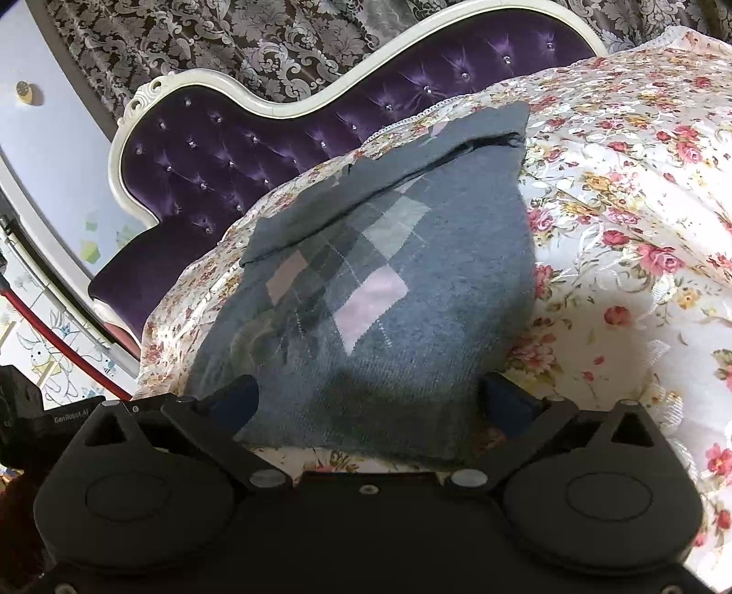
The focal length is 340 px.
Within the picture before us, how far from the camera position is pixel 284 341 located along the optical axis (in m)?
0.250

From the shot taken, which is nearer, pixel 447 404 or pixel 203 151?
pixel 447 404

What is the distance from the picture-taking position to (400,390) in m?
0.151

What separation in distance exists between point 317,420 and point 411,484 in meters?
0.122

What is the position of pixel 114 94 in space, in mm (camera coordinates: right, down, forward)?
(-820, -659, 730)

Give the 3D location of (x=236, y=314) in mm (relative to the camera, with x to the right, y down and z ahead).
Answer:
(-141, 19, 353)

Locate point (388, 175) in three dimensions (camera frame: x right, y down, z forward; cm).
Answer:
(2.6, -14.3, 38.2)

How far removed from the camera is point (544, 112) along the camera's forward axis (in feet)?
1.059

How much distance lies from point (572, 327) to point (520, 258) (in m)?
0.054

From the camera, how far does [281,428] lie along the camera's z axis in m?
0.181

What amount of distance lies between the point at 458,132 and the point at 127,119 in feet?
3.037

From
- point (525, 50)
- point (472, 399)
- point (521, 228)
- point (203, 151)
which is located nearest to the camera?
point (472, 399)

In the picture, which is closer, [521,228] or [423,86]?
[521,228]

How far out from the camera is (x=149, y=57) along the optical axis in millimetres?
670

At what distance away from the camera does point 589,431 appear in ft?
0.230

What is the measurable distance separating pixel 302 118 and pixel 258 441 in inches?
29.55

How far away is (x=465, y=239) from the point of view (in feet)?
0.677

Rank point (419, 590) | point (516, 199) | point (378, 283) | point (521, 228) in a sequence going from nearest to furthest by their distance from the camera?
1. point (419, 590)
2. point (521, 228)
3. point (516, 199)
4. point (378, 283)

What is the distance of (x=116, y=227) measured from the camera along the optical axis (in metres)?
0.826

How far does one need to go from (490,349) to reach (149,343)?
0.671 metres

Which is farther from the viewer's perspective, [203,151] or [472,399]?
[203,151]

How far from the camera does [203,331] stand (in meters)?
0.401

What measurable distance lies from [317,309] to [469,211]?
0.435 ft
